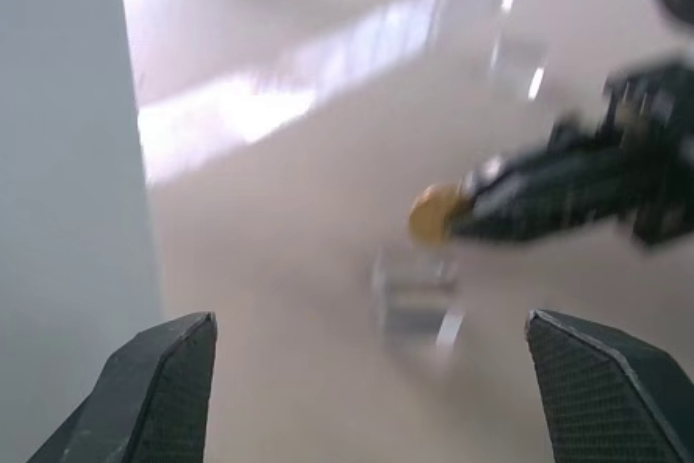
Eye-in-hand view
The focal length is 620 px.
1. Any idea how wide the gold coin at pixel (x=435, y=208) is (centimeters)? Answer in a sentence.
To grasp the gold coin at pixel (x=435, y=208), the gripper must open about 1.5 centimeters.
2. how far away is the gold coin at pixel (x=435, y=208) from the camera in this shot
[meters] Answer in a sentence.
Seen from the camera, the gold coin at pixel (x=435, y=208) lies at a depth of 0.228 meters.
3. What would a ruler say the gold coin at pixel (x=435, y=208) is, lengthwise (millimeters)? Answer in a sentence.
The object referred to as the gold coin at pixel (x=435, y=208) is roughly 24 millimeters long.
